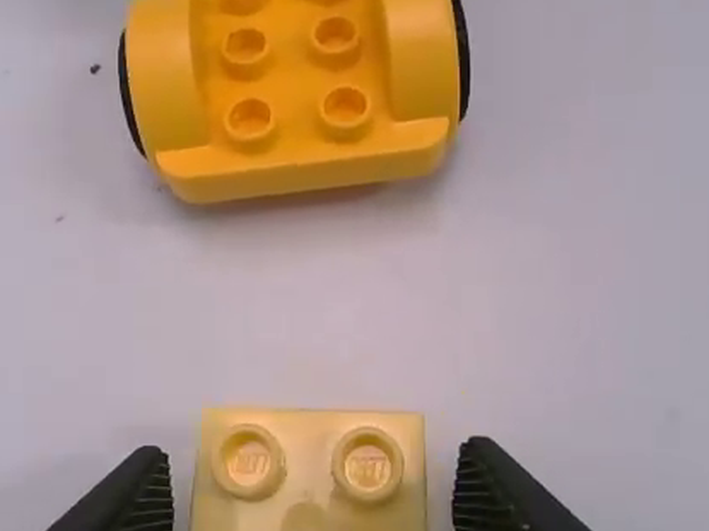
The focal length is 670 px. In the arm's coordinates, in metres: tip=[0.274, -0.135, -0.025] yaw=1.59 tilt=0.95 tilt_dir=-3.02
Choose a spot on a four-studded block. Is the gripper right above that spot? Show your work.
Four-studded block: pixel (308, 521)
Spot straight below the gripper: (315, 478)
Error right in the image ≈ 0.000 m
Error up in the image ≈ -0.007 m
Image right, in the arm's axes = (cos(yaw), sin(yaw)) = (cos(1.59), sin(1.59)) = (-0.019, 1.000)
Image up, in the arm's axes = (-sin(yaw), cos(yaw)) = (-1.000, -0.019)
Move = error right × image right + error up × image up = 0.000 × (-0.019, 1.000) + (-0.007) × (-1.000, -0.019) = (0.007, 0.000) m
New position = tip + move = (0.274, -0.135) + (0.007, 0.000) = (0.281, -0.135) m
Length of the move = √(0.007² + 0.000²) = 0.007 m
Lined up (within 0.02 m)? 0.007 < 0.02, so yes
